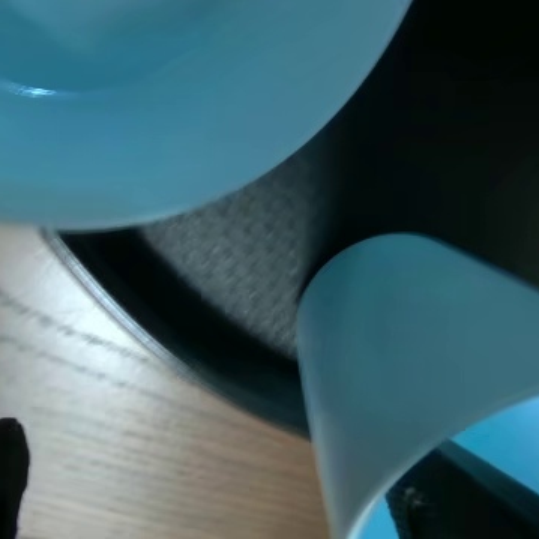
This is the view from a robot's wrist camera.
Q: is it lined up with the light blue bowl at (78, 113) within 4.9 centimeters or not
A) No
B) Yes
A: A)
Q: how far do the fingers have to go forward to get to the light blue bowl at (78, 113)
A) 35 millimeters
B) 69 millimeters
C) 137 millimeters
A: A)
